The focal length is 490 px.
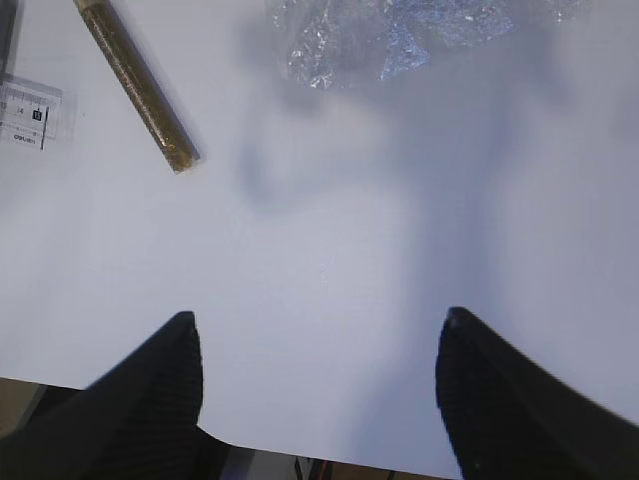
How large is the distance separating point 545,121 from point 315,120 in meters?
0.126

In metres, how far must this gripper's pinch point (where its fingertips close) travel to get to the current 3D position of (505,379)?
0.049

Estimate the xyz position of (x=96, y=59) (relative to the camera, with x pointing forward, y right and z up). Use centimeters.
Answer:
(28.3, -12.9, 9.2)

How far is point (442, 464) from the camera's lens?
321mm

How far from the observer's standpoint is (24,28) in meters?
0.283

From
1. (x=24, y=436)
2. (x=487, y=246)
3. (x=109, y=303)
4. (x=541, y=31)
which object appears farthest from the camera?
(x=109, y=303)

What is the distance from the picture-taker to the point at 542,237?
28.3cm

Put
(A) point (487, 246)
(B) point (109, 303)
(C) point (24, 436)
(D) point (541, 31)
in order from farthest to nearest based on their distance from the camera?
(B) point (109, 303) > (A) point (487, 246) > (D) point (541, 31) > (C) point (24, 436)

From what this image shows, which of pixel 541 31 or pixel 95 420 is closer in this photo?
pixel 95 420

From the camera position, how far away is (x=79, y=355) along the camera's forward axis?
1.070 feet

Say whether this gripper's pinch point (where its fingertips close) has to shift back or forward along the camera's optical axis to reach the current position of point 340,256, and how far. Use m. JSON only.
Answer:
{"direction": "forward", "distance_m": 0.175}

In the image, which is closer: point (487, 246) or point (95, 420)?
point (95, 420)

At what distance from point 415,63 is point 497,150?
0.218ft

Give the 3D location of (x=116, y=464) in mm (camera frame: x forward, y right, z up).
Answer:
(72, -30, -35)

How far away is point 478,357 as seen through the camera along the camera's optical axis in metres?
0.093

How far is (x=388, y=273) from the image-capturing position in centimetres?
29.6

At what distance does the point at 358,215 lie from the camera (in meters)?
0.290

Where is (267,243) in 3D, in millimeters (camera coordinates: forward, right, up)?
(298, -33, -14)

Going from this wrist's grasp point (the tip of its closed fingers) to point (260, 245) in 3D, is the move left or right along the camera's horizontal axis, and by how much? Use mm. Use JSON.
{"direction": "left", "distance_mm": 36}

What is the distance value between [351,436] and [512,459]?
26.4 centimetres

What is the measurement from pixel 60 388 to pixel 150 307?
112mm

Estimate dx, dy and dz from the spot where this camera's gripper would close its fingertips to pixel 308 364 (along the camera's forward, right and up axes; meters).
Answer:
(0.193, -0.007, -0.066)

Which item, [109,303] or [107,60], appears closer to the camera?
[107,60]

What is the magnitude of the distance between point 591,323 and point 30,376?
36.0 cm

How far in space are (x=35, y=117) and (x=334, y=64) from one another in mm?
177

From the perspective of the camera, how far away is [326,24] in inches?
10.55

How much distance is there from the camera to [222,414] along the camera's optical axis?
0.327 metres
